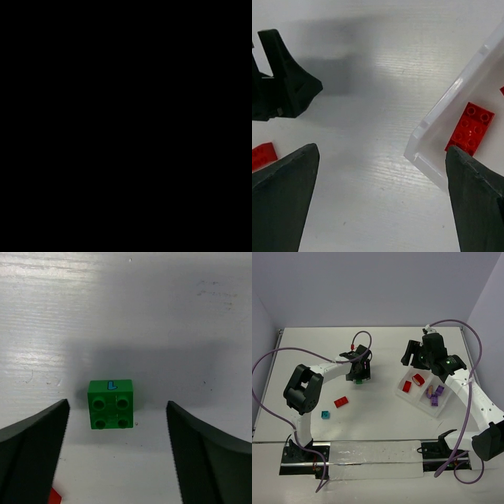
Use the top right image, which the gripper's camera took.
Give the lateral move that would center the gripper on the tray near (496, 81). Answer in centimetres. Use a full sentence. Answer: Centering the tool tip on the tray near (496, 81) calls for a sideways translation of 12.3 centimetres to the right.
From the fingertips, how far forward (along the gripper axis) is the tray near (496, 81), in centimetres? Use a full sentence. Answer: The approach depth from the fingertips to the tray near (496, 81) is about 16.0 centimetres.
